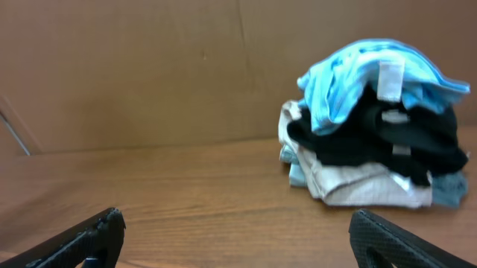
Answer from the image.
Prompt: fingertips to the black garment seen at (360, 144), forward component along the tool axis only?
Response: 23.5 cm

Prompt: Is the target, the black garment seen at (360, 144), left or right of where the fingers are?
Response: Right

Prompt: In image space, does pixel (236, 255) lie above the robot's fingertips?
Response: No

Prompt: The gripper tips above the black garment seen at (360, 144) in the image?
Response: No

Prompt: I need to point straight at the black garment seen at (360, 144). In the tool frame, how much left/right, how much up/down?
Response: 17.5 cm right, 8.6 cm down

